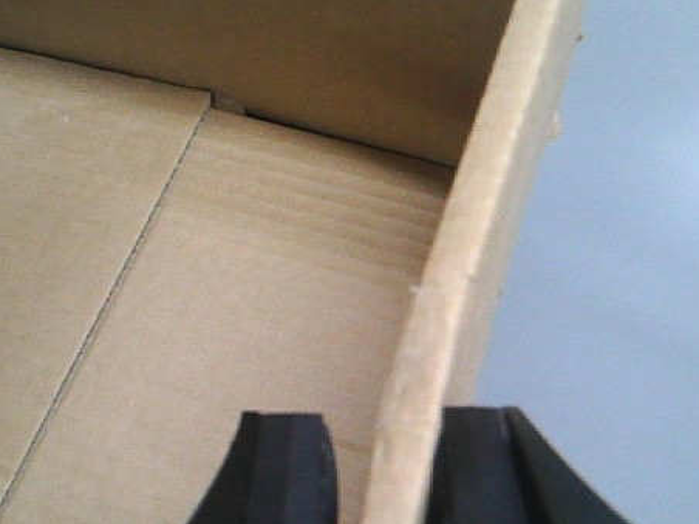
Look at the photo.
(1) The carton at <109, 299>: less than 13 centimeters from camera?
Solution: no
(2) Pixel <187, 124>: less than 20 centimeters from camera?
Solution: no
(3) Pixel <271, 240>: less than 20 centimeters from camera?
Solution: no
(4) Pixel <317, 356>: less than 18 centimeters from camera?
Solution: no
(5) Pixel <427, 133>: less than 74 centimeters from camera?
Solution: yes
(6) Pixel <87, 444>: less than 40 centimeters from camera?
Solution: yes
